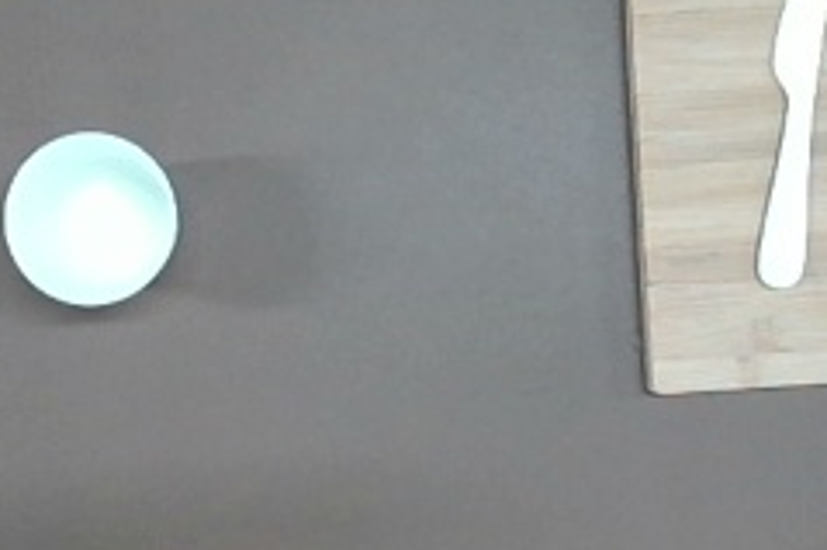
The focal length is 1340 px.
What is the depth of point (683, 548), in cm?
68.7
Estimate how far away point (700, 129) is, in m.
0.66
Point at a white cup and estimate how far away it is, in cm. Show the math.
Location: (88, 202)
Edge pixels: (29, 157), (151, 279)
Span in pixels = √((151 − 29)² + (279 − 157)²) = 173 px
Physical span ≈ 7.7 cm
Distance from the camera = focal length × physical span ÷ span in pixels = 1340 × 7.7 ÷ 173 = 59.6 cm
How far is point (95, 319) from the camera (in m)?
0.68
